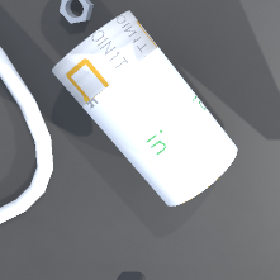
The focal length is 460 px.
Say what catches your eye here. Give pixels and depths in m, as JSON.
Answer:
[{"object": "nut", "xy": [67, 10], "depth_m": 0.173}, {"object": "battery", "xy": [147, 109], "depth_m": 0.148}]

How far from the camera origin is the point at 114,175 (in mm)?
194

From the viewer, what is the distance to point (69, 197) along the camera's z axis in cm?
20.2

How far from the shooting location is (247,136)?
0.178m

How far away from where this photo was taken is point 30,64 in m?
0.186

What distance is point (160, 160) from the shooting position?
0.500 feet

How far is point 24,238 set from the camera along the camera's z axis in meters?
0.213

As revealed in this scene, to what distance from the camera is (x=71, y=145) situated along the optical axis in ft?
0.635

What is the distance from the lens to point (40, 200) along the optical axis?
0.205 m
